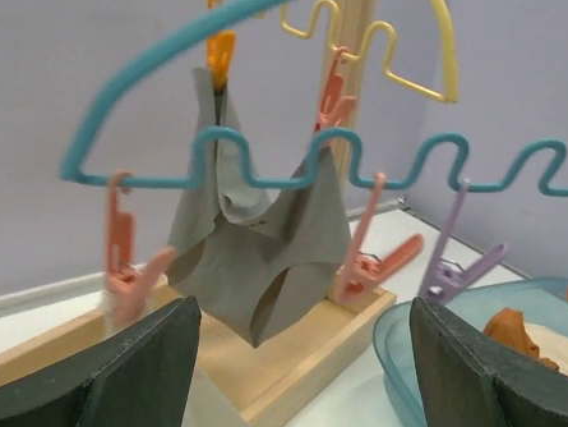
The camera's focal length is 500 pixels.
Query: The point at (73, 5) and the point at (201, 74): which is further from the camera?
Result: The point at (73, 5).
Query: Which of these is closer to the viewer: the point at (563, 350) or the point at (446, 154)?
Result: The point at (563, 350).
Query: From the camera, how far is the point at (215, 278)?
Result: 52.3cm.
